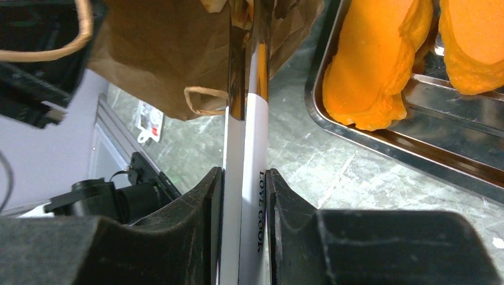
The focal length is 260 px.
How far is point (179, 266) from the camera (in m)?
0.06
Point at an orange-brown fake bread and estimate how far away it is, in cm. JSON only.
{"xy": [384, 32], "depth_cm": 18.1}
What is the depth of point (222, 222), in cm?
12.3
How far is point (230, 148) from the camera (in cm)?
13.6
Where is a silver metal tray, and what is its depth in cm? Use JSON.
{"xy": [447, 141], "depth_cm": 19.3}
